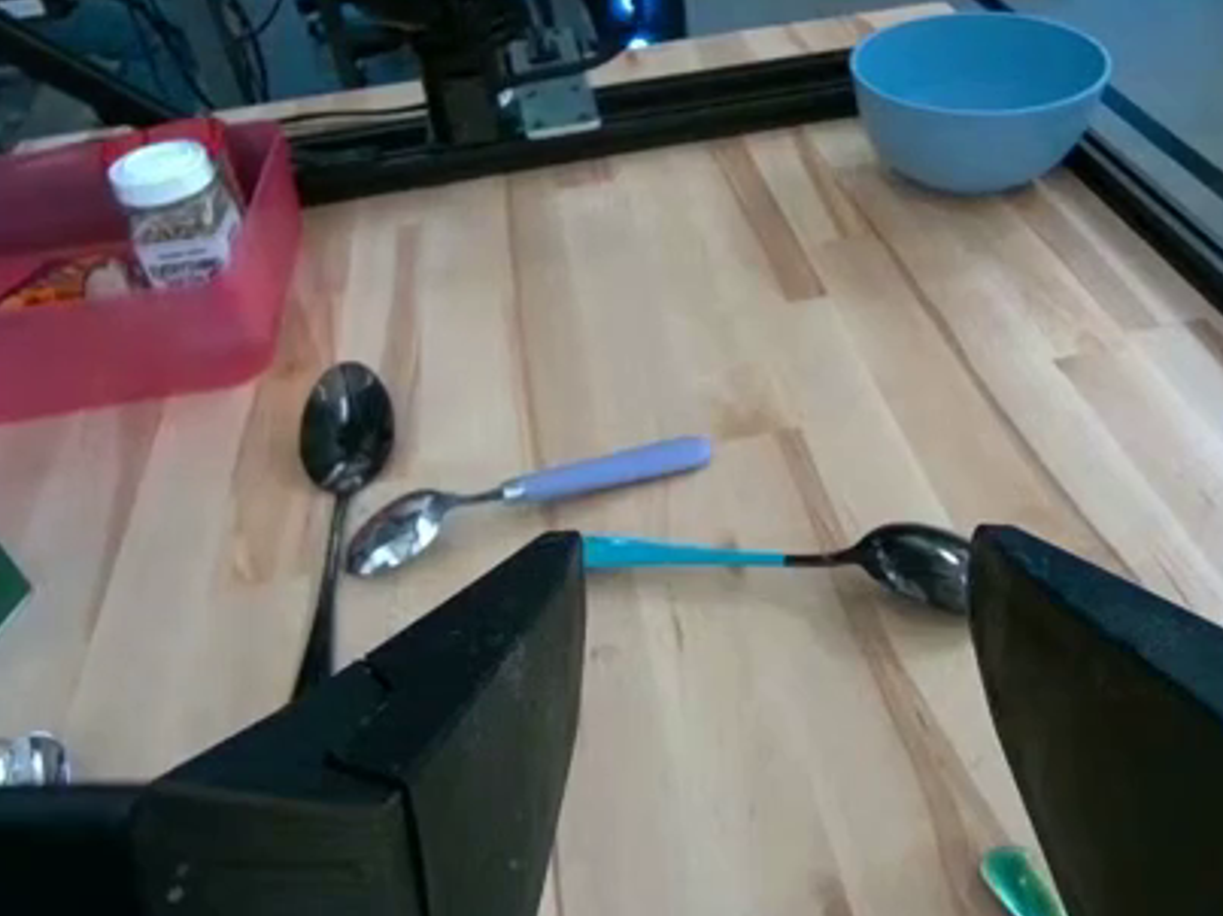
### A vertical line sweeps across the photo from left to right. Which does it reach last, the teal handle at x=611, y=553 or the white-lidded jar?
the teal handle

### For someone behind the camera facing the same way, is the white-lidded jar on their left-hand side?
yes

